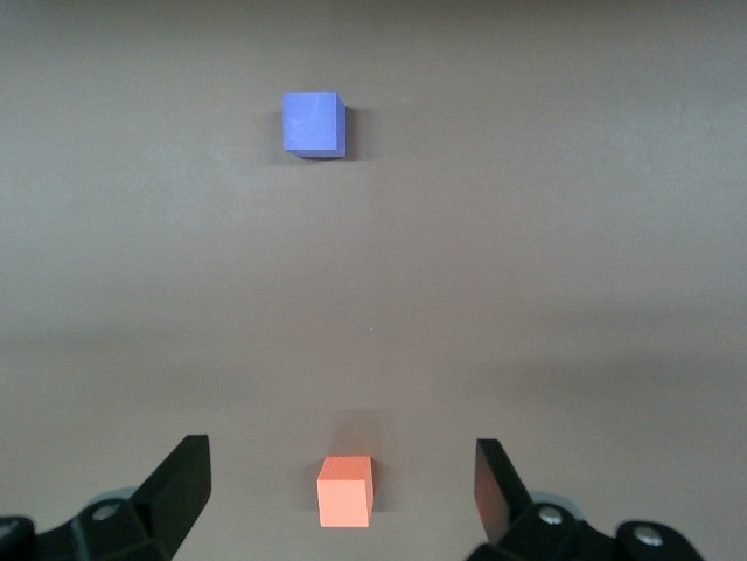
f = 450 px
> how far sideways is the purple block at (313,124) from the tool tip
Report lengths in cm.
Left: 5.4 cm.
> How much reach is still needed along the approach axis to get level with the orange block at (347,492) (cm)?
36.0 cm.
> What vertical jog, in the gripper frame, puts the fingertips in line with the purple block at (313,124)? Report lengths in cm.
Up: 19.2 cm.
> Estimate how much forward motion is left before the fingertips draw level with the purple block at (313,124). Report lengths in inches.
13.8 in.
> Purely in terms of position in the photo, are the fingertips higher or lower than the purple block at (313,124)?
Lower.
